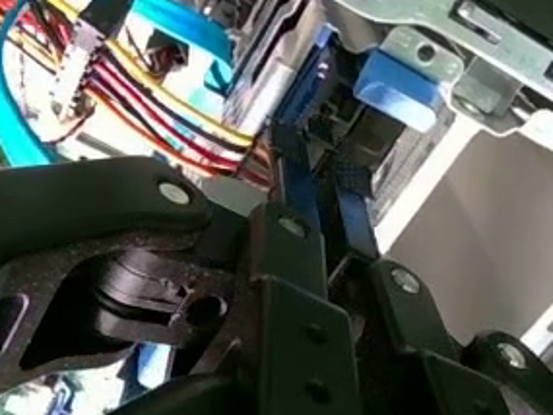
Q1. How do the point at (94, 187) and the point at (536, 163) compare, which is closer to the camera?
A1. the point at (94, 187)

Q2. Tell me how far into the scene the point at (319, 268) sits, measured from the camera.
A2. 11.4 centimeters

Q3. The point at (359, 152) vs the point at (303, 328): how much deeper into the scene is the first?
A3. 7.6 centimeters

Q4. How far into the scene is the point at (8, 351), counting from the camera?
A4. 9.5 centimeters

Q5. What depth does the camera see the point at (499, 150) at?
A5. 27.7 centimeters

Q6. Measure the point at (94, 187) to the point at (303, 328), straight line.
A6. 3.4 centimeters

